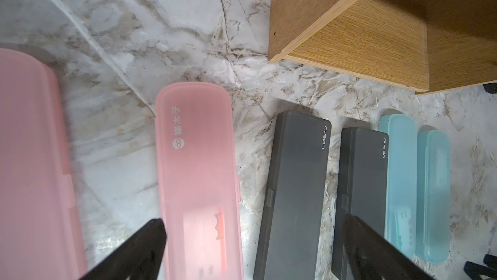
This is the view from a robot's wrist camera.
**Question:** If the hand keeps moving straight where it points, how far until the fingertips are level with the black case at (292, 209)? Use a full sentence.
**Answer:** The fingertips would come level with the black case at (292, 209) after a forward move of 0.083 m.

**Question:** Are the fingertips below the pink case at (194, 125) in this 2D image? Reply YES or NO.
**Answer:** YES.

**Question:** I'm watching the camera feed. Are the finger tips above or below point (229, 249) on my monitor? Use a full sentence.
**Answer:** The finger tips appear above point (229, 249) in the picture.

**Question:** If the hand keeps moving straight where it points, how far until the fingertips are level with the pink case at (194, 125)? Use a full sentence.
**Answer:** The fingertips would come level with the pink case at (194, 125) after a forward move of 0.098 m.

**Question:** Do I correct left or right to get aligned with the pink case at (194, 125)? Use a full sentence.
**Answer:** To reach the pink case at (194, 125), the hand has to go left.

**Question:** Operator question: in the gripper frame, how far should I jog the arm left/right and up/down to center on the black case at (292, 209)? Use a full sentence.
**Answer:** The alignment correction needed for the black case at (292, 209) in the end effector's frame is 0.044 m right and 0.090 m down.

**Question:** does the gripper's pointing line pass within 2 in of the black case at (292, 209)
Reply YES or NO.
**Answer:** NO

